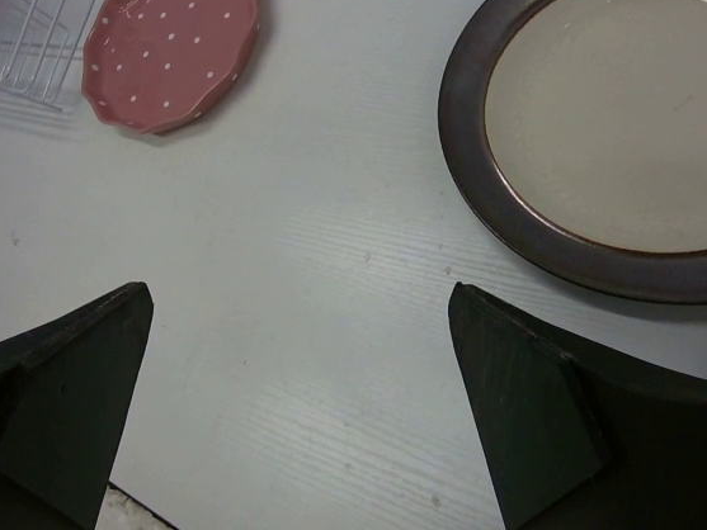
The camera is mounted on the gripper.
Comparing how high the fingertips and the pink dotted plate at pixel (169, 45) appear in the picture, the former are lower.
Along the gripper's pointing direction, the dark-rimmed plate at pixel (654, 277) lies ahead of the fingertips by 5.7 cm.
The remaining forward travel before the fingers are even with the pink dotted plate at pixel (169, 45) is 34.1 cm.
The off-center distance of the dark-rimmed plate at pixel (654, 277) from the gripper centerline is 17.3 cm right.
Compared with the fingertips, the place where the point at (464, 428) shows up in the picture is lower.
